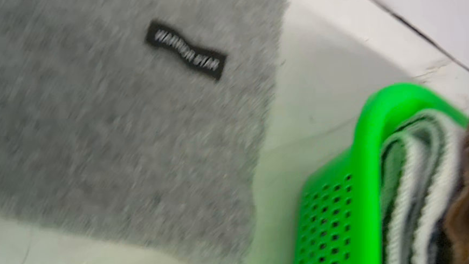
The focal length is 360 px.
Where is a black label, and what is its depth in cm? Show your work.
Position in the image: (206, 60)
Endpoints: (147, 30), (223, 68)
Span in the image = sqrt((223 - 147)^2 + (68 - 30)^2) = 85 px
Physical span: about 4.7 cm
Distance = focal length * physical span / span in the image = 360 * 4.7 / 85 = 19.9 cm
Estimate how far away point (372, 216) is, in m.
0.18
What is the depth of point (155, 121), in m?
0.19
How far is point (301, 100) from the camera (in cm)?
31.1
